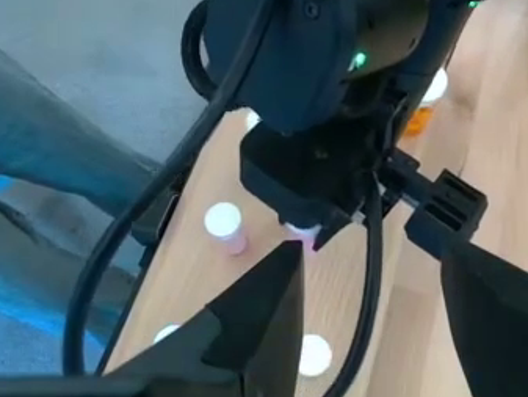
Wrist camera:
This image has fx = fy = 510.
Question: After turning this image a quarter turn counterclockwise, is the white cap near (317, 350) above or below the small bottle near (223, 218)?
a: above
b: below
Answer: a

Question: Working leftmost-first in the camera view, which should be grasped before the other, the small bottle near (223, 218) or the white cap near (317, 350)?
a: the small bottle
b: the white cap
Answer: a

